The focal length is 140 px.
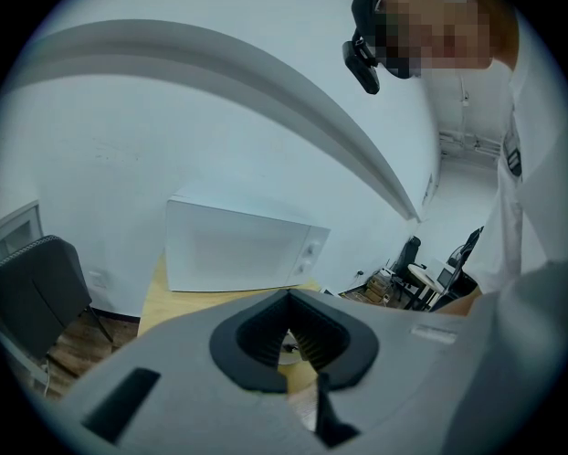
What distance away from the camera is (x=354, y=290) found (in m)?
1.791

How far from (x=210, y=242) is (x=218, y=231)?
33 millimetres

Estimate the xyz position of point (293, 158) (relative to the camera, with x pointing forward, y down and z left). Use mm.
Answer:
(630, -339, -47)

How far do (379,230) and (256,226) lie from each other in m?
1.587

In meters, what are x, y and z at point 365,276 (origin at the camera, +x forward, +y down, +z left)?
(1.769, 0.713, -1.180)

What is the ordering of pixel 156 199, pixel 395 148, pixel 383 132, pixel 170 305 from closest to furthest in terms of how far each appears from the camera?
pixel 170 305 < pixel 156 199 < pixel 383 132 < pixel 395 148

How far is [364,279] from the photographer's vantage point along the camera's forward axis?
1.799 meters

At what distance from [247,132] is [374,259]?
6.663 feet

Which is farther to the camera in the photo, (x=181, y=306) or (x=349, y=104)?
(x=349, y=104)

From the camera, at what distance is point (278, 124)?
531mm

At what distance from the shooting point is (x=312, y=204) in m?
0.796

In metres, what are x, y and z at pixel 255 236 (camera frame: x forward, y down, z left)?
(0.329, 0.021, 0.070)

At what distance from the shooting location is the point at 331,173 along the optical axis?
0.772m

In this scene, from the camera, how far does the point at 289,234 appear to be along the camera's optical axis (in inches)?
14.68

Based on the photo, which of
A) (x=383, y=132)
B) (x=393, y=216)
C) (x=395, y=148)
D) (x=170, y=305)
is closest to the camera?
(x=170, y=305)

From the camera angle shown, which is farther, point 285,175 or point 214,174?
point 285,175

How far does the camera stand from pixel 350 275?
4.878 feet

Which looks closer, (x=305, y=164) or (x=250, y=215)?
(x=250, y=215)

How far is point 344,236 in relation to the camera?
108.5cm

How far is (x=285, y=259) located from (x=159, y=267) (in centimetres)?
40.7

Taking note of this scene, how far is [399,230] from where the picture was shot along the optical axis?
1.796 meters

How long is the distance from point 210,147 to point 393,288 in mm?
2872

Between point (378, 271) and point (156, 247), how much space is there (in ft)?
8.712
